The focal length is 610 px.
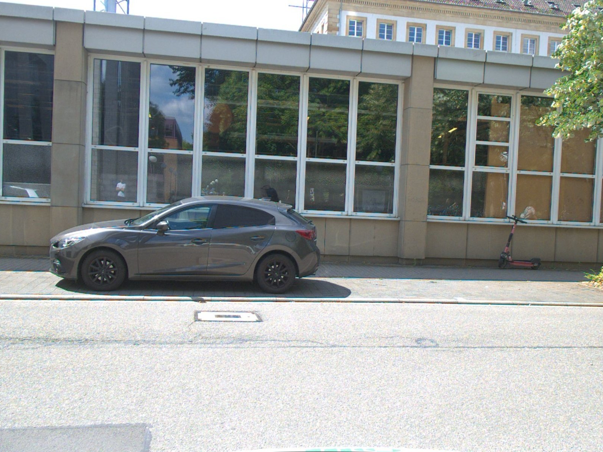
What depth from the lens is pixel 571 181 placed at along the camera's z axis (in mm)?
15196

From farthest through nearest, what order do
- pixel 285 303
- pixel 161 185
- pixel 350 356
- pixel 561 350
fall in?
1. pixel 161 185
2. pixel 285 303
3. pixel 561 350
4. pixel 350 356

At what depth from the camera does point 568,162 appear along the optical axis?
596 inches

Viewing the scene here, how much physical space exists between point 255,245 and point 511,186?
793 cm

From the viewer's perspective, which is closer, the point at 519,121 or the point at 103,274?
the point at 103,274

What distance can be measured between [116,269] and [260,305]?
237 centimetres

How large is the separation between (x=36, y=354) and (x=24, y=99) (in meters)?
28.6

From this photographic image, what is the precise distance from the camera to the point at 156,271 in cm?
956

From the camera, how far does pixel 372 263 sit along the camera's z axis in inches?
559

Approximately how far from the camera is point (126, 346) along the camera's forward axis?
6223 mm

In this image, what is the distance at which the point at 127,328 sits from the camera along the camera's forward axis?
23.1 ft

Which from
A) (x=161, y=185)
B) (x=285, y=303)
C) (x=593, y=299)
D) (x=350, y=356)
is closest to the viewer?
(x=350, y=356)

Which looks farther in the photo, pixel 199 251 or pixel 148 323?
pixel 199 251

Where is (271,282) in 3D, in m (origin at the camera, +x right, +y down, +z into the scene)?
(-0.49, 0.88, 9.94)

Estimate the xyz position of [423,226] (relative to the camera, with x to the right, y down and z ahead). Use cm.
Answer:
(282, 0, 1404)

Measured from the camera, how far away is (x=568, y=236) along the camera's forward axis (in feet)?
49.2

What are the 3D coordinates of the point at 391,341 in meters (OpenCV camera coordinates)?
(1.02, 1.24, 6.85)

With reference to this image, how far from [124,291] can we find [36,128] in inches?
736

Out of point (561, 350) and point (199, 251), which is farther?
point (199, 251)

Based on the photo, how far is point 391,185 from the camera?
15486 mm

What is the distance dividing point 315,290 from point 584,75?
6.07 meters

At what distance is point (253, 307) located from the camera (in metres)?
8.78

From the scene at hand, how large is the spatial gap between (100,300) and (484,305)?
594cm
